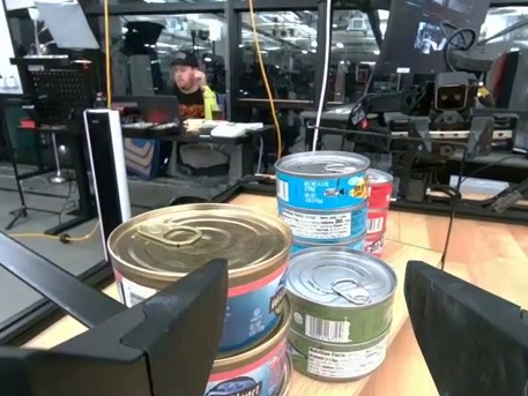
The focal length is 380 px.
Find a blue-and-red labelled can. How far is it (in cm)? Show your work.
Location: (320, 177)
Opposite edges: (276, 180), (366, 180)
Size in pixels = 366 - 276 = 90 px
True size ~ 7.7 cm
Distance from the camera = focal length * true size / size in pixels = 380 * 7.7 / 90 = 32.5 cm
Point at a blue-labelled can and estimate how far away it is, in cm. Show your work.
Location: (333, 225)
Opposite edges: (322, 210), (322, 242)
Size in pixels = 242 - 210 = 32 px
True size ~ 2.8 cm
Distance from the camera = focal length * true size / size in pixels = 380 * 2.8 / 32 = 33.2 cm
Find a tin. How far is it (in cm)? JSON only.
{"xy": [243, 390], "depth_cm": 16.8}
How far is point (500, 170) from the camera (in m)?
0.941
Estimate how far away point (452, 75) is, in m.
0.548
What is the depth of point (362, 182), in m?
0.320
